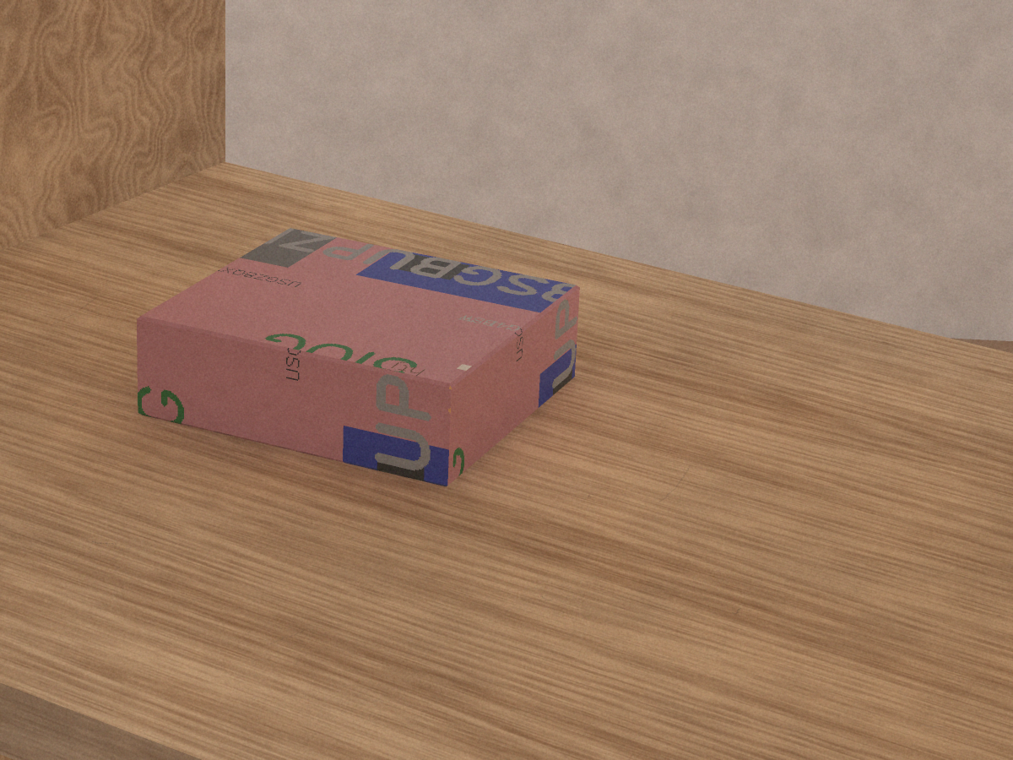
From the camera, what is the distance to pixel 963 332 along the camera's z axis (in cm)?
350.7

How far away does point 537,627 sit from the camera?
54.7 cm

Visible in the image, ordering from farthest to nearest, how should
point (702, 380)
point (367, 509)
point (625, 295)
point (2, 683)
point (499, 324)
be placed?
point (625, 295) → point (702, 380) → point (499, 324) → point (367, 509) → point (2, 683)

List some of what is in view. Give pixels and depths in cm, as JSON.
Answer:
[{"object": "box", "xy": [359, 354], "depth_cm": 61.4}]

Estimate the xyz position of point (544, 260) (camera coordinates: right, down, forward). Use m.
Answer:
(0.012, -0.036, 0.759)

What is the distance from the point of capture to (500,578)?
0.567 metres

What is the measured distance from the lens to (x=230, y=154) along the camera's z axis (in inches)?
135.21

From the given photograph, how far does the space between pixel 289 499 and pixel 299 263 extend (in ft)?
0.302

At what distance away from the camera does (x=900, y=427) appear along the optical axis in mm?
655

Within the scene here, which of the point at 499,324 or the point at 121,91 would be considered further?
the point at 121,91

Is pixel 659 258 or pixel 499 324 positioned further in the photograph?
pixel 659 258

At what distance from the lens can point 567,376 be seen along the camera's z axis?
2.198 feet

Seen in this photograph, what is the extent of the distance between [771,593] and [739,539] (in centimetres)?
2.7

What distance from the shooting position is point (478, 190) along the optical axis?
11.303 ft

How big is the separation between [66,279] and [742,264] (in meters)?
2.789

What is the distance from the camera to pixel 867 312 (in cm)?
349.9

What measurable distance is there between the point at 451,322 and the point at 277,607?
0.113 m

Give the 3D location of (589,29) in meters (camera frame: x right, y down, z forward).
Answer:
(0.110, -0.464, 3.354)
